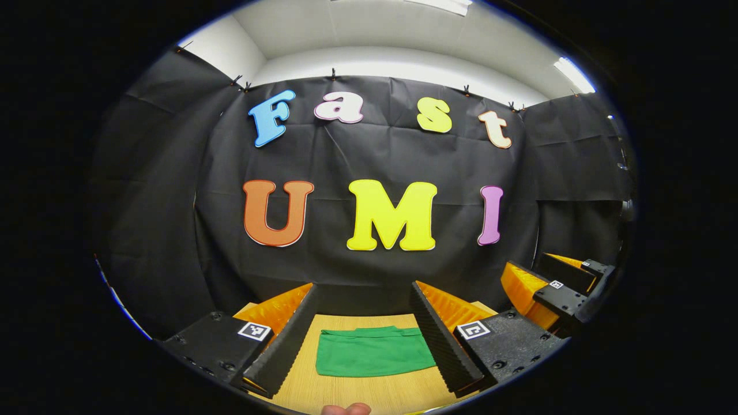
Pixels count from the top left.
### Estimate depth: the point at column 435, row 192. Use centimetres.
~68.5 cm

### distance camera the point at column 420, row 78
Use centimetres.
~79.0 cm

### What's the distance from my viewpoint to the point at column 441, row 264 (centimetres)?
~66.8 cm

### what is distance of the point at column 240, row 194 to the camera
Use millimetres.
~630 mm

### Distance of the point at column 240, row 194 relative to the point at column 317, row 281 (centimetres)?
~50.8 cm

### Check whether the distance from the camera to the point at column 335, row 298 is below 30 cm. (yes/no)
no

